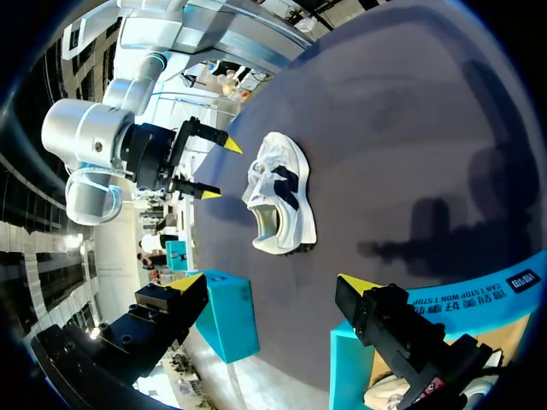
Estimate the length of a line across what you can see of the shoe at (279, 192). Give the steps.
Real size ≈ 13.5 cm
Endpoints: (242, 197), (305, 190)
Apparent size = √((305 − 242)² + (197 − 190)²) = 63 px
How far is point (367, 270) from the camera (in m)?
0.272
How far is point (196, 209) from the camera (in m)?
1.085
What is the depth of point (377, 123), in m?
0.258
